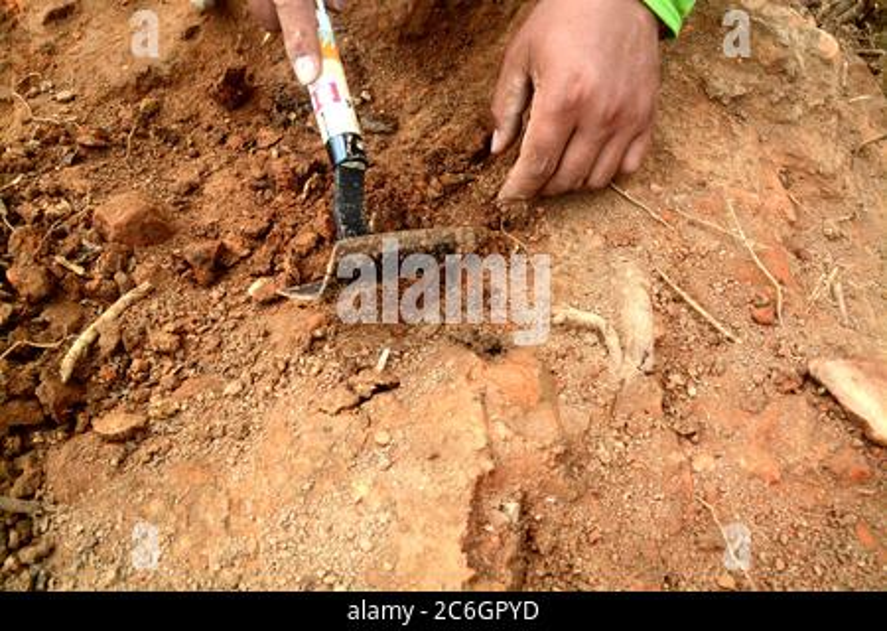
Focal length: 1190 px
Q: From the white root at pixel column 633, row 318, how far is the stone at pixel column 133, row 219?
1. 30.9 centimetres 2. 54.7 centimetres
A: 1.
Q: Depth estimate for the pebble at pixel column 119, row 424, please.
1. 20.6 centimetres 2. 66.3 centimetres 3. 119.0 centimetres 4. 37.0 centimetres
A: 2.
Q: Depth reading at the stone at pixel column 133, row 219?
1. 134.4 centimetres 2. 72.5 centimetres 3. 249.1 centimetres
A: 2.
